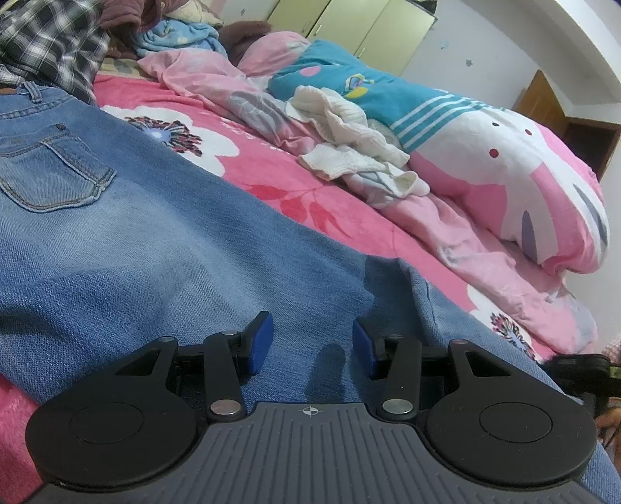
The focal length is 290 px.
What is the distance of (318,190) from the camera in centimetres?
44.1

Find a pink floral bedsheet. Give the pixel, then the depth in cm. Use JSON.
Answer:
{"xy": [264, 163], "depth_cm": 41.1}

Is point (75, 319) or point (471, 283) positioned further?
point (471, 283)

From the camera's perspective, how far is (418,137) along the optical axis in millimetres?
585

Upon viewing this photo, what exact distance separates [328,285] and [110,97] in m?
0.449

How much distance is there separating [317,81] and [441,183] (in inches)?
16.68

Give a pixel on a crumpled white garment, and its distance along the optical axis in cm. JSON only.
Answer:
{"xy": [349, 143], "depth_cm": 53.1}

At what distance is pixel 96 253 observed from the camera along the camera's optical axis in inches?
4.18

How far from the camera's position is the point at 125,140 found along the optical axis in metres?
0.198

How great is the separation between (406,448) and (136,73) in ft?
2.691

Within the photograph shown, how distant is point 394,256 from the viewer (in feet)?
1.241

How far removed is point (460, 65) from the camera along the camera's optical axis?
6.038 ft

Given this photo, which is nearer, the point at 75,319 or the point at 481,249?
the point at 75,319

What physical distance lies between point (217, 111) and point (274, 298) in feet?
1.720

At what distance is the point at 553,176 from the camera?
472 millimetres

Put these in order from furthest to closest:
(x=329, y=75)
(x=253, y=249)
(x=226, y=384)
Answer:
(x=329, y=75)
(x=253, y=249)
(x=226, y=384)

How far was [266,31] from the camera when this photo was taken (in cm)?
84.6

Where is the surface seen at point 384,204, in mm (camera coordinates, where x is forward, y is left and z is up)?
(497, -127, 89)

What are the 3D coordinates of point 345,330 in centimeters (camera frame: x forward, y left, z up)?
(16.7, -2.0, -4.4)

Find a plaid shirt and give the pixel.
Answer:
(51, 42)
